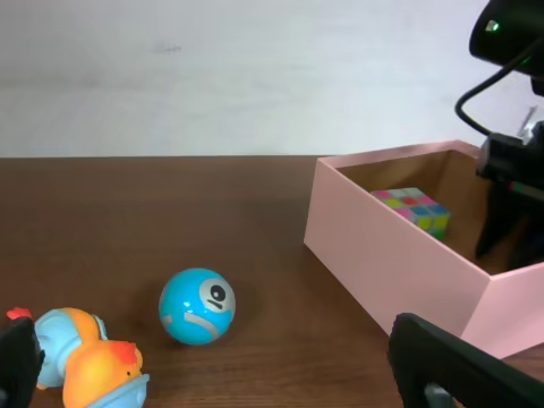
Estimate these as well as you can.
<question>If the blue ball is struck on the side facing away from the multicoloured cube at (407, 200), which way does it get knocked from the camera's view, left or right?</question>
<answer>right</answer>
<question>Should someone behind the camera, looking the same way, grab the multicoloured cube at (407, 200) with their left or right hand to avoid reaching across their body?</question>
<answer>right</answer>
